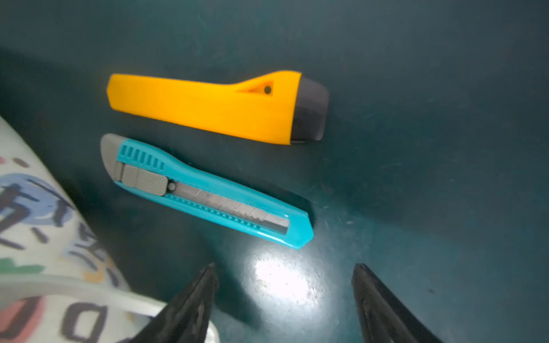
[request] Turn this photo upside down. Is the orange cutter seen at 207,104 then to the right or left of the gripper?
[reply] Right.
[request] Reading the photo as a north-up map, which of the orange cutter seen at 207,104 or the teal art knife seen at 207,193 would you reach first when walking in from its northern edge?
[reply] The orange cutter.
